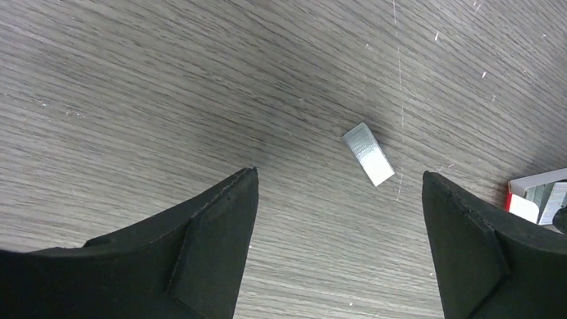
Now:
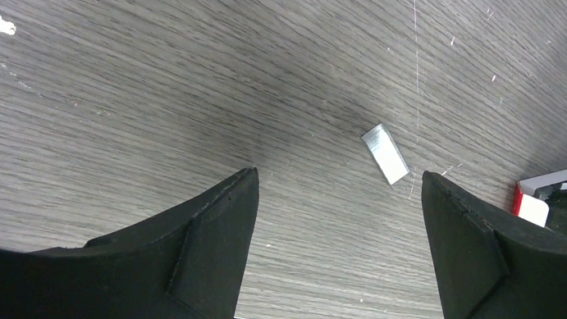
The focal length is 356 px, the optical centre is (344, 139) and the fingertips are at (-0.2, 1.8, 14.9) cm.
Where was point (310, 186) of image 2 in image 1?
[290, 187]
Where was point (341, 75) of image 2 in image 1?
[317, 72]
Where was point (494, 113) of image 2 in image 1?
[486, 111]
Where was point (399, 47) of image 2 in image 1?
[378, 43]
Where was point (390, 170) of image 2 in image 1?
[373, 171]
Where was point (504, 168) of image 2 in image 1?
[499, 169]
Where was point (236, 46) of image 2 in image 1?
[205, 44]
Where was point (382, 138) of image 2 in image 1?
[364, 137]
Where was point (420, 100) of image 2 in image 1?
[404, 98]
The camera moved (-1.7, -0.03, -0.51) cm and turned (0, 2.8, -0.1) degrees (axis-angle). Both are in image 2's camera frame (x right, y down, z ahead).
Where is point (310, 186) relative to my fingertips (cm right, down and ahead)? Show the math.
Match in image 1: (290, 187)
Lens distortion: small
Without the rotation = (290, 187) rotated by (0, -2.8, 0.1) degrees = (272, 187)
Parallax in x = 272 - 310 = -38 px
Pixels from centre = 272 - 344 = -72 px
Depth = (focal length * move right - pixels from centre * move ahead) / parallax = (356 * (-1.7) - (-72) * (-0.51)) / (-38) = (-605.2 - 36.72) / (-38) = -641.92 / (-38) = 16.9 cm
Right of the camera = (x - centre x) * depth / focal length = (310 - 344) * 16.9 / 356 = -1.6 cm
Down from the camera = (y - centre y) * depth / focal length = (186 - 139) * 16.9 / 356 = 2.2 cm
From the fingertips = (right, down, depth) - fingertips = (-1.6, 2.2, 16.9) - (-0.2, 1.8, 14.9) = (-1.4, 0.4, 2.0) cm
Would closing now pinch that exact spot? maybe
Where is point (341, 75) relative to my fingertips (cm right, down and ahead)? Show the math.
Match in image 1: (317, 72)
Lens distortion: small
Without the rotation = (317, 72) rotated by (0, -2.8, 0.1) degrees = (300, 72)
Parallax in x = 300 - 341 = -41 px
Pixels from centre = 300 - 344 = -44 px
Depth = (focal length * move right - pixels from centre * move ahead) / parallax = (356 * (-1.7) - (-44) * (-0.51)) / (-41) = (-605.2 - 22.44) / (-41) = -627.64 / (-41) = 15.3 cm
Right of the camera = (x - centre x) * depth / focal length = (341 - 344) * 15.3 / 356 = -0.1 cm
Down from the camera = (y - centre y) * depth / focal length = (75 - 139) * 15.3 / 356 = -2.8 cm
From the fingertips = (right, down, depth) - fingertips = (-0.1, -2.8, 15.3) - (-0.2, 1.8, 14.9) = (0.1, -4.6, 0.4) cm
Would closing now pinch that exact spot? no
